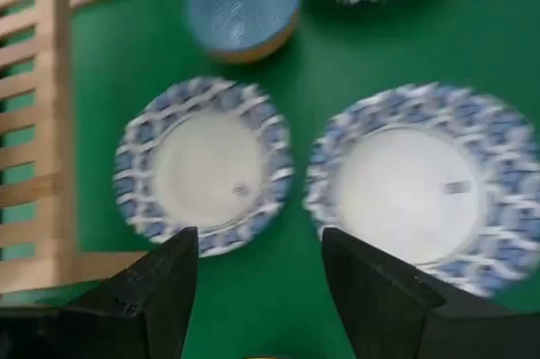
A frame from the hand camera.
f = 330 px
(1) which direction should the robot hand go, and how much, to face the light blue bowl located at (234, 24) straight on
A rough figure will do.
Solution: left 0.01 meters, up 0.10 meters
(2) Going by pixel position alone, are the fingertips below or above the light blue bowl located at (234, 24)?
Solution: below
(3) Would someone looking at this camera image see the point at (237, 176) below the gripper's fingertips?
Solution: no
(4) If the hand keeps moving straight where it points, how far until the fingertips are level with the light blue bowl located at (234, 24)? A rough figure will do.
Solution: 0.28 meters
